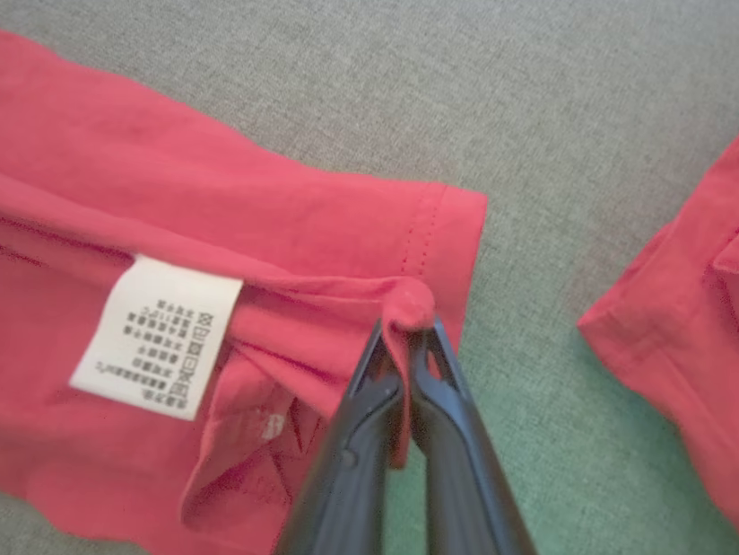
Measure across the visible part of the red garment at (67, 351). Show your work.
Actual size ≈ 12.8 cm
Edges: (15, 495), (161, 96)
Apparent size = √((161 − 15)² + (495 − 96)²) = 425 px
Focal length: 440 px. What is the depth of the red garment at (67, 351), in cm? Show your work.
Depth = focal length × actual size ÷ apparent size = 440 × 12.8 ÷ 425 = 13.3 cm
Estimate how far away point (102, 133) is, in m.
0.134
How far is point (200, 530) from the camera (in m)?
0.117
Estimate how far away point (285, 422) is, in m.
0.117
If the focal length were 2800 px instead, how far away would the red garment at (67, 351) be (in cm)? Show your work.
Depth = focal length × actual size ÷ apparent size = 2800 × 12.8 ÷ 425 = 84.3 cm
